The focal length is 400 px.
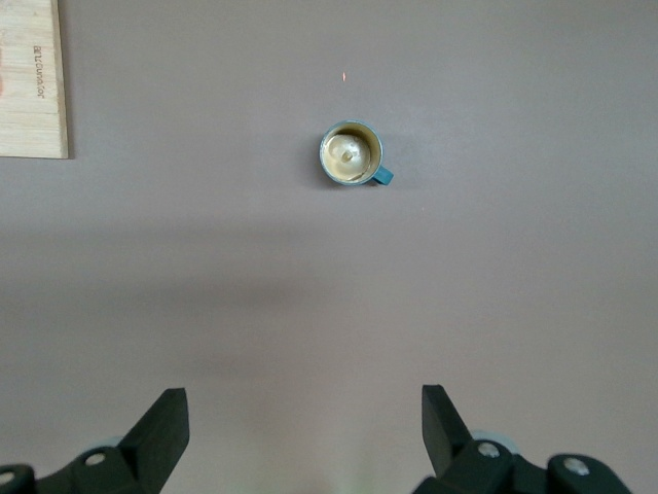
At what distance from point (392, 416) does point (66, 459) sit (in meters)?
0.573

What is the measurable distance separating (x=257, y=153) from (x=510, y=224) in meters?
0.408

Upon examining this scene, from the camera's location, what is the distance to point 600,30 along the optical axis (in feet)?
1.884

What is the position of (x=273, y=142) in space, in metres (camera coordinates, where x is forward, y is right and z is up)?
(0.600, -0.087, 0.160)

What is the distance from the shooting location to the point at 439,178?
61.0cm

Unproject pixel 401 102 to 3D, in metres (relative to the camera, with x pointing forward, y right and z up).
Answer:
(0.591, 0.104, 0.218)

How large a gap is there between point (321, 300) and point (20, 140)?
0.508 metres

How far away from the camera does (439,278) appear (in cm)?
63.7

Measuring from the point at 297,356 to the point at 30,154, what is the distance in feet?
1.675

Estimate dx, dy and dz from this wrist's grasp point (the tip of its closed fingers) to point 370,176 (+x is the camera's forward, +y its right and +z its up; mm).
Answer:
(405, 66, 163)

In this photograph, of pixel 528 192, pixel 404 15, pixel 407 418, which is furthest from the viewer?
pixel 407 418

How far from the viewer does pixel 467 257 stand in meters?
0.631

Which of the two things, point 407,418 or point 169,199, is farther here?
point 407,418

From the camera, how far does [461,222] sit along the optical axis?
622 mm

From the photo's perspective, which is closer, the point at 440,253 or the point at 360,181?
the point at 360,181

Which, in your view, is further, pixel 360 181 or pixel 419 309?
pixel 419 309

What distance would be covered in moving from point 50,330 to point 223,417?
31.8cm

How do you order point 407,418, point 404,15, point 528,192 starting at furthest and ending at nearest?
point 407,418 → point 528,192 → point 404,15

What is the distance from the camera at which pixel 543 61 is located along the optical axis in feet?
1.907

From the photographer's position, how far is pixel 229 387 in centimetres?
66.6

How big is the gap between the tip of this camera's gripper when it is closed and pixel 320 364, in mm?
515

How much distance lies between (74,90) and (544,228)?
0.747 m

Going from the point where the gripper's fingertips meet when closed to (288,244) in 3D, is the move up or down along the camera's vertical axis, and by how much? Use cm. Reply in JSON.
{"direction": "up", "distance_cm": 6.6}

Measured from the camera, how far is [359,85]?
23.08 inches

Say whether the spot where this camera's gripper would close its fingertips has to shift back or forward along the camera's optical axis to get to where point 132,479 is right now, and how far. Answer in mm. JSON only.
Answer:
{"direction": "back", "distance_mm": 67}

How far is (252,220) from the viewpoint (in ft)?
2.033

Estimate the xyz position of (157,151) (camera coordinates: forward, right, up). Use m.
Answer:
(0.601, -0.264, 0.147)
